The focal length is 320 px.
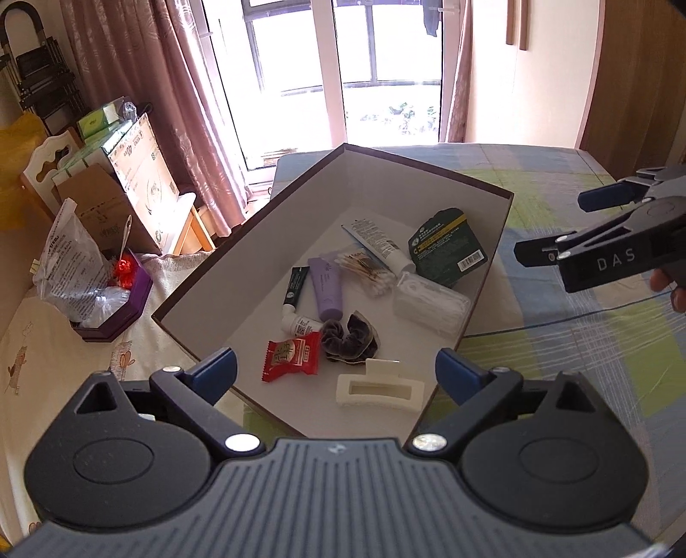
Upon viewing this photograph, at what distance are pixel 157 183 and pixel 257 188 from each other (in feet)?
2.835

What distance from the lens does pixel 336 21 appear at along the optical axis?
1194mm

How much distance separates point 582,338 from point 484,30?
4.054ft

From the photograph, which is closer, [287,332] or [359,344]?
[359,344]

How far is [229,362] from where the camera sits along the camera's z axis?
126 millimetres

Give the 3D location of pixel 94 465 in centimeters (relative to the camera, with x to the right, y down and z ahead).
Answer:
(-4.9, 3.9, 4.2)

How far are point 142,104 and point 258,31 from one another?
1686 millimetres

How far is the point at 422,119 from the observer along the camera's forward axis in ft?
7.807

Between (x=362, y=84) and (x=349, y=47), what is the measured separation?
412 mm

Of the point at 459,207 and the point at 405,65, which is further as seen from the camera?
the point at 405,65

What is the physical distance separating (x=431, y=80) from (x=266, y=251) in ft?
9.861

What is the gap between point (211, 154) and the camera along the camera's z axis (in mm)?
1363

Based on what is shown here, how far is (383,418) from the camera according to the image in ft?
0.982

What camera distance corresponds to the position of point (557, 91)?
2.087ft

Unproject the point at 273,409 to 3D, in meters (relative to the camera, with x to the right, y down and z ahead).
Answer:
(-0.067, 0.145, 0.316)

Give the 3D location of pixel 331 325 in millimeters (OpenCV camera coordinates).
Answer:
(-5, 56, 346)

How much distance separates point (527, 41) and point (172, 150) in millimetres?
1498

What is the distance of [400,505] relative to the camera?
0.043 metres

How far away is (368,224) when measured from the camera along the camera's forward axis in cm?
47.5

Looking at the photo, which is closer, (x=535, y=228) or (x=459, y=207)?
(x=459, y=207)

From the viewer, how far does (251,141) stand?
1794 millimetres

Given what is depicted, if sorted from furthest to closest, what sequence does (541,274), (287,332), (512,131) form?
1. (512,131)
2. (541,274)
3. (287,332)

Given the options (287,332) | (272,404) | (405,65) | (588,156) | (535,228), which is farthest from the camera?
(405,65)
